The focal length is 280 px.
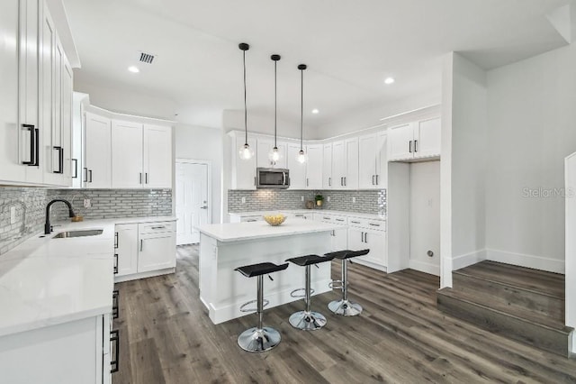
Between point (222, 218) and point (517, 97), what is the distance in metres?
4.94

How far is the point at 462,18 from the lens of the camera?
104 inches

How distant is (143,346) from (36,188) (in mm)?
1968

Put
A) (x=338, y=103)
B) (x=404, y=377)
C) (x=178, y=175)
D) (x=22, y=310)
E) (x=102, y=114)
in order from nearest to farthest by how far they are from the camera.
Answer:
(x=22, y=310) → (x=404, y=377) → (x=102, y=114) → (x=338, y=103) → (x=178, y=175)

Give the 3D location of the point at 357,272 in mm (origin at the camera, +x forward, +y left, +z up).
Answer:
(4652, -1173, -1354)

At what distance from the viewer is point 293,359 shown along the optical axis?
2287 millimetres

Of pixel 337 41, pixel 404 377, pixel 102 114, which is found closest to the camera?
pixel 404 377

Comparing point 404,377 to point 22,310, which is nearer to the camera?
point 22,310

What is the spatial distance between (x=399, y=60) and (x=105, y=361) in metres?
3.96

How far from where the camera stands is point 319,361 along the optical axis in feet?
7.43

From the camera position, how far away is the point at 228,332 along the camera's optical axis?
2715 millimetres

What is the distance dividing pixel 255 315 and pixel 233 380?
107 centimetres

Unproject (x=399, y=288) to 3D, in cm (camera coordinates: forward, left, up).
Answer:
(391, -157, -136)

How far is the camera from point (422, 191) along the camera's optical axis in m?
4.71

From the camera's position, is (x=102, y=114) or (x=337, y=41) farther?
(x=102, y=114)

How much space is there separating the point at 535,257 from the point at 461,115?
76.6 inches

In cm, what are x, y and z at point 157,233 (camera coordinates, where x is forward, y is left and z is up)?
(434, 205, -64)

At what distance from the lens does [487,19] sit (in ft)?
8.70

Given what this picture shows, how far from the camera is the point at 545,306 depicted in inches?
103

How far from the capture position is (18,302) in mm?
1105

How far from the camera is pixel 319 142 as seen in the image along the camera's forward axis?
6148 mm

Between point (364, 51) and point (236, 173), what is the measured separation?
3064mm
